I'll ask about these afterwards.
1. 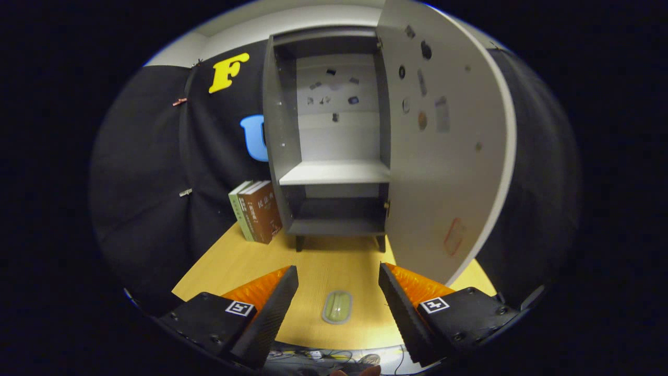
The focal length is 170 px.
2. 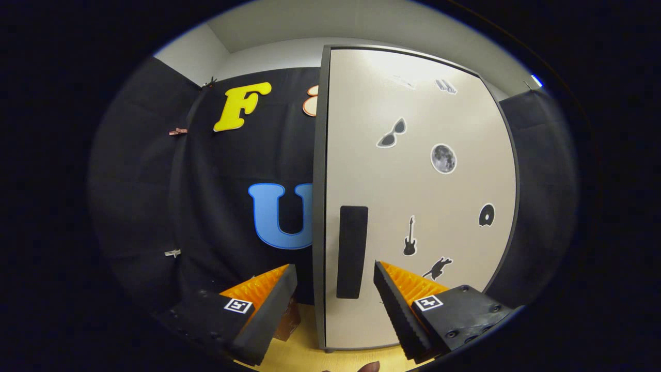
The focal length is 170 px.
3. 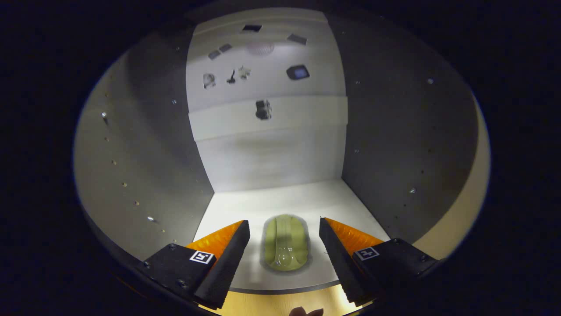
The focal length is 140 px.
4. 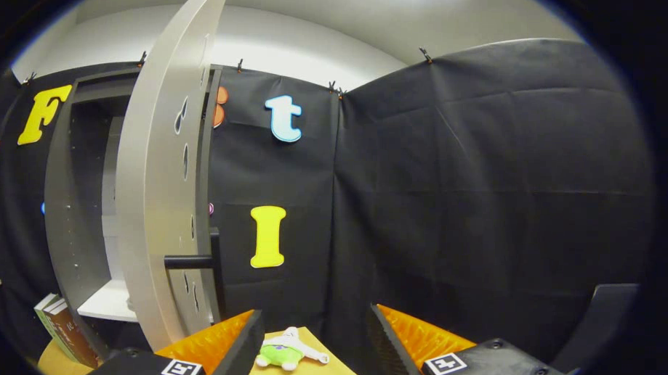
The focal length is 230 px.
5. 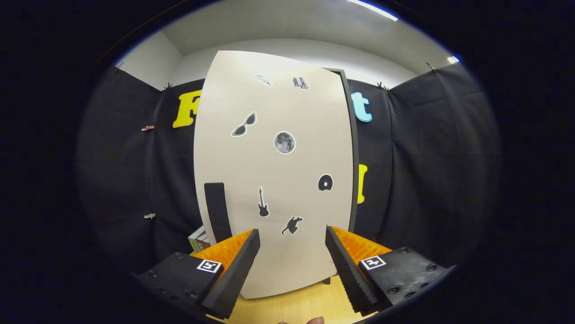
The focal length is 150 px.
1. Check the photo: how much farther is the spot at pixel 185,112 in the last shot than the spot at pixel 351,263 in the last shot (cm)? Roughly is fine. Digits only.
48
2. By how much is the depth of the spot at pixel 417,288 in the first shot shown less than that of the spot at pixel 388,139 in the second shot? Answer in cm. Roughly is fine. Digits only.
13
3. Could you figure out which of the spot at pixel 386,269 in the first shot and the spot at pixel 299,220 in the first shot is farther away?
spot at pixel 299,220 in the first shot
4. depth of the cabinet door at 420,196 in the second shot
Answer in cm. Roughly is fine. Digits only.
21
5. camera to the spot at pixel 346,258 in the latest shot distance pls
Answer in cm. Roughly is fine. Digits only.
7
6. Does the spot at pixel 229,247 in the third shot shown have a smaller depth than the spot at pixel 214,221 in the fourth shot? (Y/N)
Y
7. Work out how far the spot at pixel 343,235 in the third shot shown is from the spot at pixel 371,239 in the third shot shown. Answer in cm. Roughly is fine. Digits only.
3
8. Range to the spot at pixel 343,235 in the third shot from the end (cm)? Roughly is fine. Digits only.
10
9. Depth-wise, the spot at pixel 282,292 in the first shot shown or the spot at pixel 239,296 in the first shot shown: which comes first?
spot at pixel 239,296 in the first shot shown
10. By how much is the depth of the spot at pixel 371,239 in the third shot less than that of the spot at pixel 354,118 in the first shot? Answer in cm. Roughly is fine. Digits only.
36
